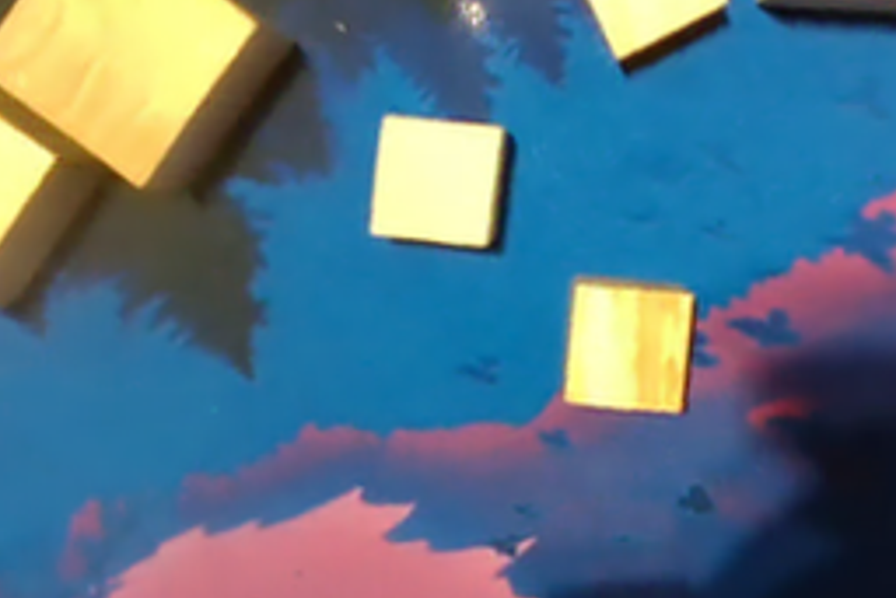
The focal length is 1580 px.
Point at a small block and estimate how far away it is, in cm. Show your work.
Position in the image: (631, 337)
Edges: (568, 340), (690, 352)
Span in pixels = sqrt((690 - 568)^2 + (352 - 340)^2) = 123 px
Physical span: about 3.0 cm
Depth = focal length * physical span / span in pixels = 1580 * 3.0 / 123 = 38.5 cm
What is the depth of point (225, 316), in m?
0.427
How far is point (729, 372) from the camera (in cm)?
41.6
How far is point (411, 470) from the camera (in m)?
0.428
